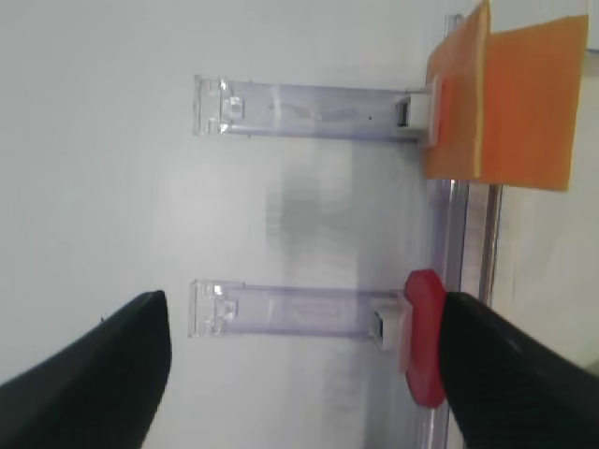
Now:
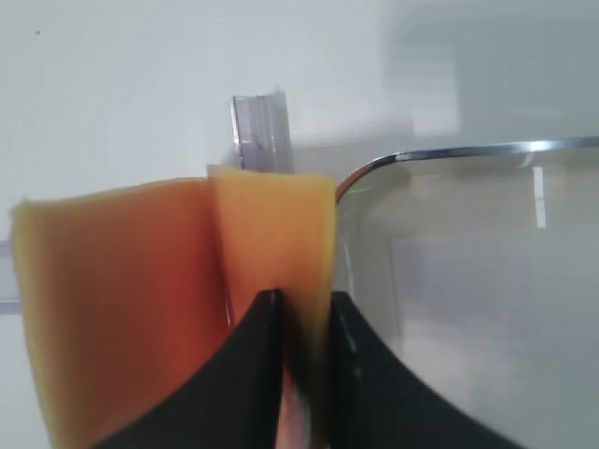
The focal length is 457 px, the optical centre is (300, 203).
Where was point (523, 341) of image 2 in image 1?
[575, 172]
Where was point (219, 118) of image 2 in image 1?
[437, 27]
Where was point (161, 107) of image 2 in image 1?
[402, 15]
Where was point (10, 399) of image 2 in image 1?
[230, 207]
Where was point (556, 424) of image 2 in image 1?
[586, 220]
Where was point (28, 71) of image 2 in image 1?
out of view
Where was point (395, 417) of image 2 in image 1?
on the gripper
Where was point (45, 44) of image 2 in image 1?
out of view
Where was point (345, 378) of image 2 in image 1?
on the gripper
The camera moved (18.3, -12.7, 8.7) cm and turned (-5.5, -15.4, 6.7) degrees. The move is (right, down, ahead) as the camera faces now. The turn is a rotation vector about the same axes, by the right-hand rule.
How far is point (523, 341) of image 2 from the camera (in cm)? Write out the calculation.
Match in image 1: (575, 172)
Lens distortion: small
With the camera's turn undone = (575, 172) rotated by (5.5, 15.4, -6.7) degrees = (777, 65)
Shift in y = 65 - 341 = -276 px
Pixels from centre = 65 - 203 = -138 px
Depth = (focal length · move down - pixels from centre · move ahead) / shift = (457 · (-12.7) - (-138) · 8.7) / (-276) = (-5803.9 - (-1200.6)) / (-276) = -4603.3 / (-276) = 16.7 cm
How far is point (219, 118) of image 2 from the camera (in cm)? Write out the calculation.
Match in image 1: (437, 27)
Lens distortion: small
With the camera's turn undone = (437, 27) rotated by (5.5, 15.4, -6.7) degrees = (568, -78)
Shift in x = 568 - 219 = 349 px
Pixels from centre = 568 - 300 = 268 px
Depth = (focal length · move right - pixels from centre · move ahead) / shift = (457 · 18.3 - 268 · 8.7) / 349 = (8363.1 - 2331.6) / 349 = 6031.5 / 349 = 17.3 cm
